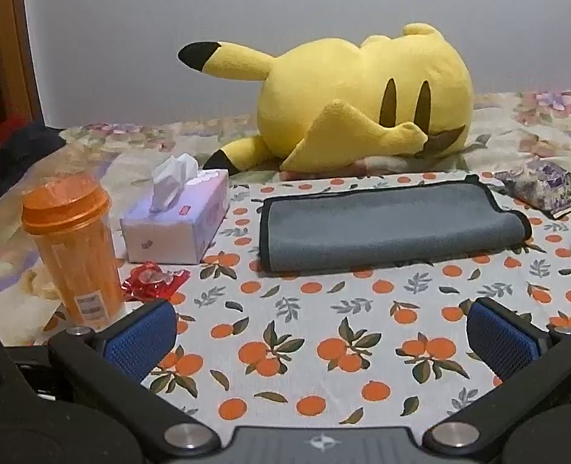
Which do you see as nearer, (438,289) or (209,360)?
(209,360)

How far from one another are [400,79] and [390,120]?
73 mm

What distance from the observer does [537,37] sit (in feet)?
5.33

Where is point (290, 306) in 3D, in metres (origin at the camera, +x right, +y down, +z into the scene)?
(0.004, 0.070, 0.427)

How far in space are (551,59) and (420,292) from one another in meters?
1.82

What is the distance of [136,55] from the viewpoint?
1.75m

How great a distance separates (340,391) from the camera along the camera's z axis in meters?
0.33

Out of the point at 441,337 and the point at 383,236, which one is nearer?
the point at 441,337

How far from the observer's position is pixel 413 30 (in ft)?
2.57

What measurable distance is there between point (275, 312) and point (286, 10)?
1560 millimetres

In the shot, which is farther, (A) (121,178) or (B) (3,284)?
(A) (121,178)

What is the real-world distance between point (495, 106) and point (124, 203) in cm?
88.2

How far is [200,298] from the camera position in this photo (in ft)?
1.48

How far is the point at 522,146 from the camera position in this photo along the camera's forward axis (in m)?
0.80

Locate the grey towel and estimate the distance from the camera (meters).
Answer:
(388, 230), 0.502 meters

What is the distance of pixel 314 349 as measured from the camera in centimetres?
37.1

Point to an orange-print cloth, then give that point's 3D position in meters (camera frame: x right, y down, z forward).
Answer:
(321, 324), at (0.031, 0.083, 0.399)

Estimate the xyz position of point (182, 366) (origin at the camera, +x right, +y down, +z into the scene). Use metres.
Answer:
(-0.088, 0.113, 0.363)

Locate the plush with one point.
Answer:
(363,105)

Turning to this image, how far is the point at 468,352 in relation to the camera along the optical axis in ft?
1.12
